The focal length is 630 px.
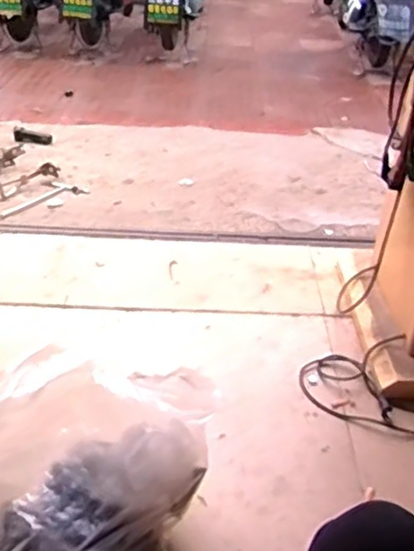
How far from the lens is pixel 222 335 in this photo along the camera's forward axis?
1.335 m

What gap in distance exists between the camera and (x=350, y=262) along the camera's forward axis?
1.525 metres

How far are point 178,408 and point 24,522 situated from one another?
0.809ft

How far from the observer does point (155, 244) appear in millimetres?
1615

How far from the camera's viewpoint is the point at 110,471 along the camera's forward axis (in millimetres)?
899

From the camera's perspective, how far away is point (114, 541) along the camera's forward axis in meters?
0.888

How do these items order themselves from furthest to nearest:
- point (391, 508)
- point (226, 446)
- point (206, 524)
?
point (226, 446) → point (206, 524) → point (391, 508)

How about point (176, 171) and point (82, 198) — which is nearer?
point (82, 198)

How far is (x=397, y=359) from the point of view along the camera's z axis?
125.9 centimetres

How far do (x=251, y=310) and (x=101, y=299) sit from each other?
34.0 centimetres

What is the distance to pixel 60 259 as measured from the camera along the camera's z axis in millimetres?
1535

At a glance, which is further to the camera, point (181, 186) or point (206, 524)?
point (181, 186)

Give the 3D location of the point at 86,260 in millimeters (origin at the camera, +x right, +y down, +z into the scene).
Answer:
(-294, -40, 1542)

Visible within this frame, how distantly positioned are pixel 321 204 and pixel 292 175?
0.932 ft

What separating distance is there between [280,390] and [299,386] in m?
0.041

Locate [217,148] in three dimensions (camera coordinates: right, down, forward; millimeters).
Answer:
(39, -458, 2219)

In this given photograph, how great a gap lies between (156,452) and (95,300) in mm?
577

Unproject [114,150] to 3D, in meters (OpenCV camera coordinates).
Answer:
(-0.328, -0.447, 2.206)

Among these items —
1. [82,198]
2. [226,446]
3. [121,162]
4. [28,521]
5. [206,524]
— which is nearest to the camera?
[28,521]

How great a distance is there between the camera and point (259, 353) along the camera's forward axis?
1309 mm

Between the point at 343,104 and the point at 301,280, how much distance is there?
1.556 m

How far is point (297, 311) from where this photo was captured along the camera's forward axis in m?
1.440

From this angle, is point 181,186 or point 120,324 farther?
point 181,186
